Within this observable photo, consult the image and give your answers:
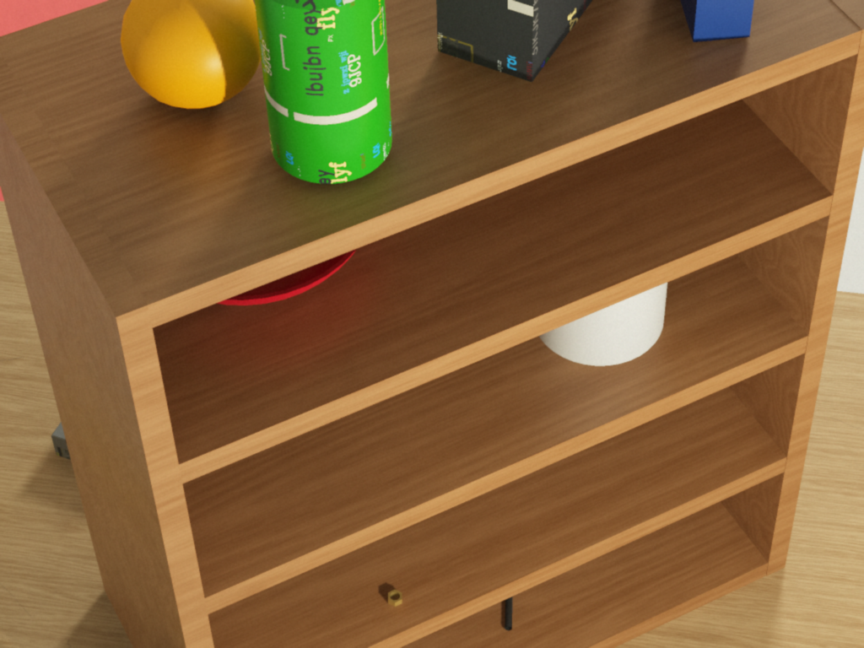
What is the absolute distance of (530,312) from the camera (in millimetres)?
1193

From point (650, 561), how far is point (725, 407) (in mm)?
150

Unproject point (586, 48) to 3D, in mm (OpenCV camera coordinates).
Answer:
(89, -159, 1149)

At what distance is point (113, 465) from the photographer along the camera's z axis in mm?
1241

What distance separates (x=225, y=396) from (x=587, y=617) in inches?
18.67

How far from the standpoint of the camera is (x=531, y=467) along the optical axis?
1.30 m

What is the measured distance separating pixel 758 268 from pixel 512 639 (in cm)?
34.7

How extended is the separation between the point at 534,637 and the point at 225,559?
352 millimetres

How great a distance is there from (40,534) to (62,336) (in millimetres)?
414

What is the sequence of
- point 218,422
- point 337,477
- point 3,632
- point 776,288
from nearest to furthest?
point 218,422
point 337,477
point 776,288
point 3,632

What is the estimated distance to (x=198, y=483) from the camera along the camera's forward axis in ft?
4.21

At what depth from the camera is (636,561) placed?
1556 mm

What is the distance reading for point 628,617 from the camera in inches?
59.91

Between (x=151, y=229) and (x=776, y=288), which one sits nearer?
(x=151, y=229)

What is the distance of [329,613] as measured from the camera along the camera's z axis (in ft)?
4.50

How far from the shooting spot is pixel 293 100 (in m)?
1.03

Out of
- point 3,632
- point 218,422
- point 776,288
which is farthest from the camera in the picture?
point 3,632

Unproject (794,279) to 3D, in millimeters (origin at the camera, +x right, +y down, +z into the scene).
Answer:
(244, -30, 1341)

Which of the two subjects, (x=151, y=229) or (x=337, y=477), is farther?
(x=337, y=477)

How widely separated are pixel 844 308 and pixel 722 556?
306 mm

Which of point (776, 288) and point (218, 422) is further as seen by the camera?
point (776, 288)

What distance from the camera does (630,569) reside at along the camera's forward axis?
5.089 ft

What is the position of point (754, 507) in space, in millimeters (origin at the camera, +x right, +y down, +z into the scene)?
(249, 141, 1536)
